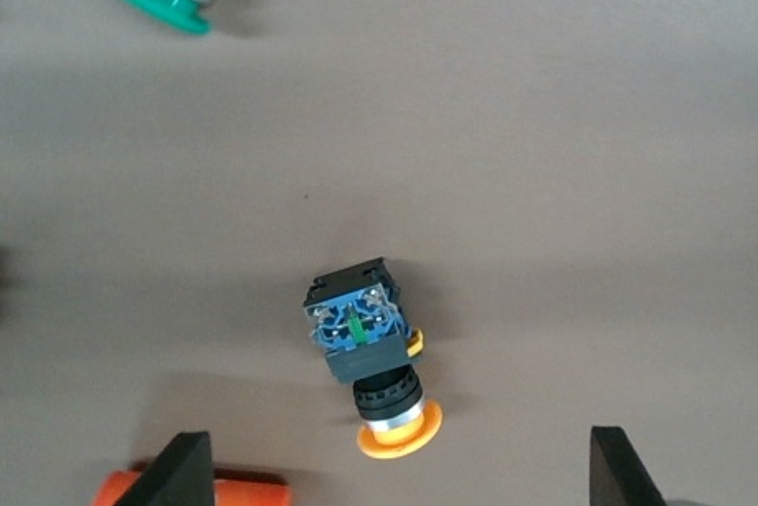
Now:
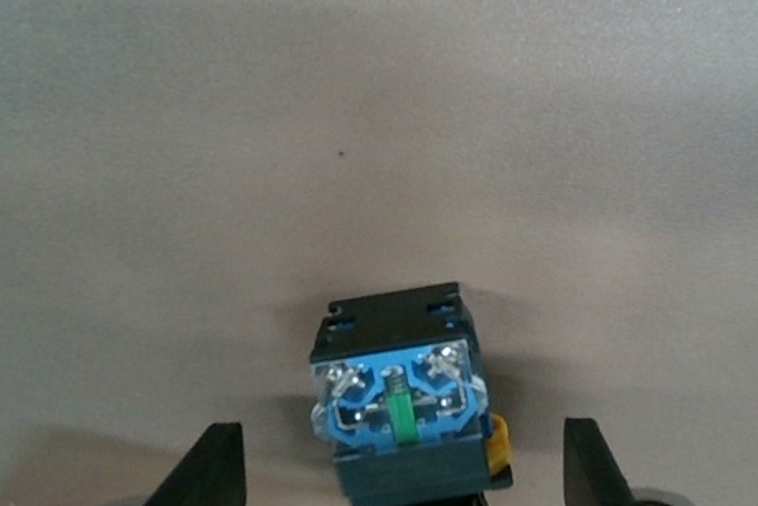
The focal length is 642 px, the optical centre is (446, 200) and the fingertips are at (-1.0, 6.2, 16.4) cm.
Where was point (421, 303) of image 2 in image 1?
[361, 270]
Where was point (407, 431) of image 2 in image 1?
[360, 336]
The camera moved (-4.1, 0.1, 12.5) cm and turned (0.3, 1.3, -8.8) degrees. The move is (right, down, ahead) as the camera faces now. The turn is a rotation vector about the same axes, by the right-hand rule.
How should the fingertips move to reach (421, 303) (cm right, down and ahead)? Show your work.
In image 1: (361, 270)
Lens distortion: small
Corrected for the turn = (361, 270) rotated by (-0.3, -1.3, 8.8) degrees = (336, 259)
Shift in x = 336 - 421 = -85 px
Pixels from centre = 336 - 446 = -110 px
Depth = (focal length × move right - pixels from centre × move ahead) / shift = (642 × (-4.1) - (-110) × 12.5) / (-85) = (-2632.2 - (-1375)) / (-85) = -1257.2 / (-85) = 14.8 cm
Right of the camera = (x - centre x) × depth / focal length = (421 - 446) × 14.8 / 642 = -0.6 cm
Down from the camera = (y - centre y) × depth / focal length = (303 - 200) × 14.8 / 642 = 2.4 cm
From the fingertips = (right, down, depth) - fingertips = (-0.6, 2.4, 14.8) - (-1.0, 6.2, 16.4) = (0.4, -3.8, -1.6) cm
Is that point where the fingertips would close? no
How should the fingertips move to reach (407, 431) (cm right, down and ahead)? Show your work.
In image 1: (360, 336)
Lens distortion: small
Corrected for the turn = (360, 336) rotated by (-0.3, -1.3, 8.8) degrees = (325, 324)
Shift in y = 324 - 431 = -107 px
Pixels from centre = 324 - 200 = 124 px
Depth = (focal length × move down - pixels from centre × move ahead) / shift = (642 × 0.1 - 124 × 12.5) / (-107) = (64.2 - 1550) / (-107) = -1485.8 / (-107) = 13.9 cm
Right of the camera = (x - centre x) × depth / focal length = (407 - 446) × 13.9 / 642 = -0.8 cm
Down from the camera = (y - centre y) × depth / focal length = (431 - 200) × 13.9 / 642 = 5.0 cm
From the fingertips = (right, down, depth) - fingertips = (-0.8, 5.0, 13.9) - (-1.0, 6.2, 16.4) = (0.2, -1.2, -2.5) cm
Is that point where the fingertips would close? maybe
